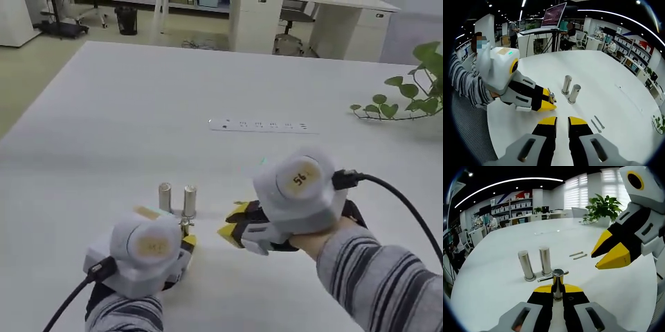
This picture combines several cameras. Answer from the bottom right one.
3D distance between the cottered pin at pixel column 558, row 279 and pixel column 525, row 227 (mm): 665
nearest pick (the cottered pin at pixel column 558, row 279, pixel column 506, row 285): cottered pin at pixel column 558, row 279
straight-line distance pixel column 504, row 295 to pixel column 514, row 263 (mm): 106
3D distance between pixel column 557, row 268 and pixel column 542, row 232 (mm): 335
